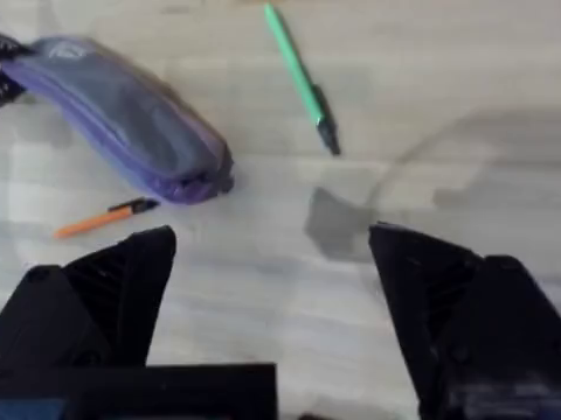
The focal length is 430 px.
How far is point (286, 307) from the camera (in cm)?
39.8
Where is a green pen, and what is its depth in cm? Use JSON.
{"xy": [309, 91], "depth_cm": 35.6}
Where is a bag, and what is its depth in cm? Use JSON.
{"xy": [164, 149], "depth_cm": 34.8}
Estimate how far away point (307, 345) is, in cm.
39.6
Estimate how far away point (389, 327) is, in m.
0.368
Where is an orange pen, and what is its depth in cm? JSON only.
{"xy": [138, 205], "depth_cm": 43.1}
